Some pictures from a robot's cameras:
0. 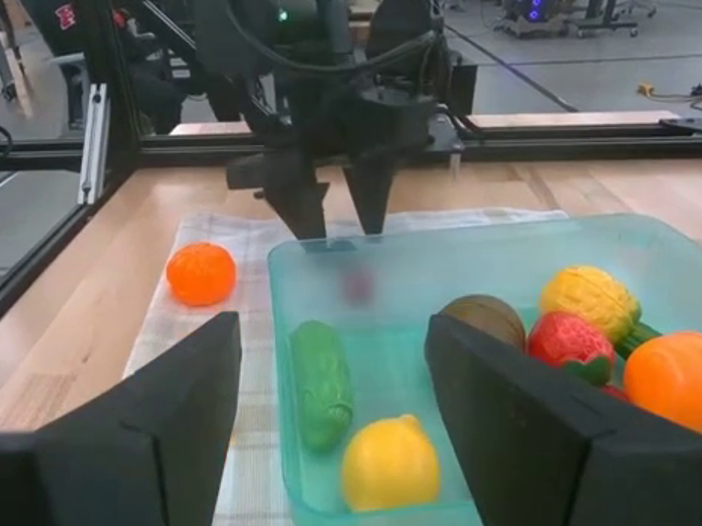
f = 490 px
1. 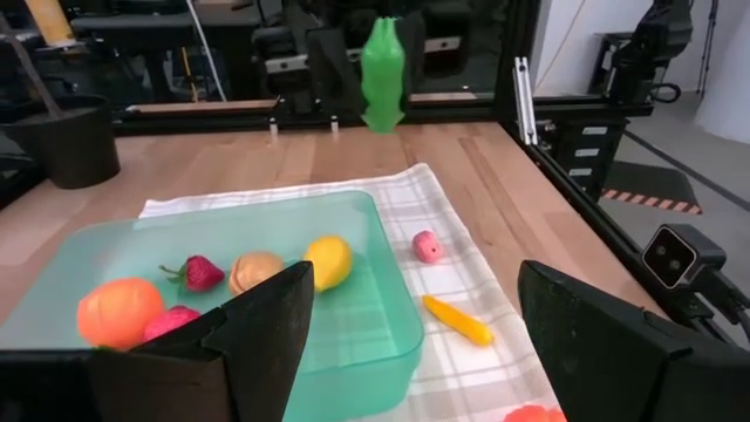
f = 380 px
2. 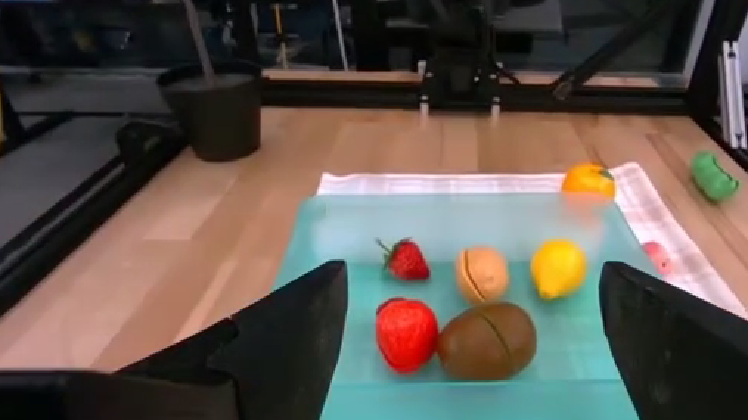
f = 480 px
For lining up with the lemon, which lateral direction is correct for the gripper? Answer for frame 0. Right.
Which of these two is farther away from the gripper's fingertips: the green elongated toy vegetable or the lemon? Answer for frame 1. The lemon.
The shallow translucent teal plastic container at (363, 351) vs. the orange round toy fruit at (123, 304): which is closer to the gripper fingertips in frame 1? The shallow translucent teal plastic container.
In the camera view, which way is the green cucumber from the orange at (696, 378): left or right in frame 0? Left.
